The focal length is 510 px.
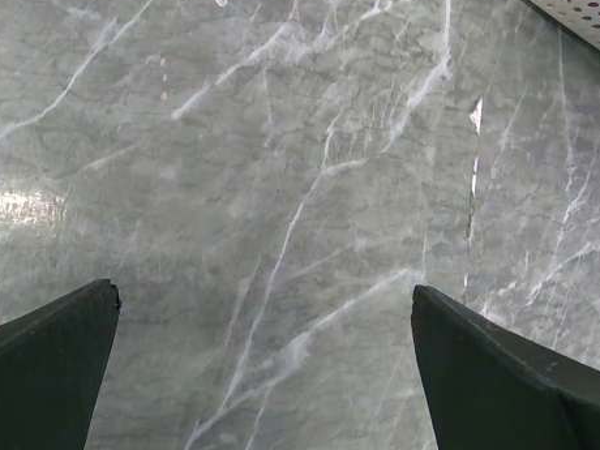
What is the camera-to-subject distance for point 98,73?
0.225 m

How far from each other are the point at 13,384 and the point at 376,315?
0.720 ft

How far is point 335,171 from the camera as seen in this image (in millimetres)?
281

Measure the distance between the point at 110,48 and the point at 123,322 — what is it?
0.123 m

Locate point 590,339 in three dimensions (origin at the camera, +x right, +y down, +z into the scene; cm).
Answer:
(21.2, 8.4, 37.5)

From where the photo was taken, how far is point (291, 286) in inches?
10.41

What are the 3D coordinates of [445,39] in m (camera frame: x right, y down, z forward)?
(0.091, -0.116, 0.323)

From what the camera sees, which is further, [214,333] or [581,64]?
[581,64]

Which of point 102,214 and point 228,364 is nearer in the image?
point 102,214

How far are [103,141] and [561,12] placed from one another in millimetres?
308

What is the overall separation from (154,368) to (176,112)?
0.119 metres

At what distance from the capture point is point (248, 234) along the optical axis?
255 mm

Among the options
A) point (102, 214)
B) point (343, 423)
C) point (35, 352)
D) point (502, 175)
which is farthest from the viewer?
point (502, 175)

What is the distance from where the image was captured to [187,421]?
0.235m

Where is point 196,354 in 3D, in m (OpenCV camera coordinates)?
(-0.049, 0.061, 0.239)

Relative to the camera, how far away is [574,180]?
37.5 cm

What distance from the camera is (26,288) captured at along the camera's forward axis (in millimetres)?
207

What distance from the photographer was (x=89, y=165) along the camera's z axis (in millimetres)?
221

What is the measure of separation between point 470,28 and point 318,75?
123mm

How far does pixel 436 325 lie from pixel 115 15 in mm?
198

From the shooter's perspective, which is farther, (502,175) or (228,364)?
(502,175)

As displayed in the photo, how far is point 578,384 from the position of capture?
78 millimetres

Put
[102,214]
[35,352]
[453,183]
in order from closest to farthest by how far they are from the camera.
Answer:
1. [35,352]
2. [102,214]
3. [453,183]
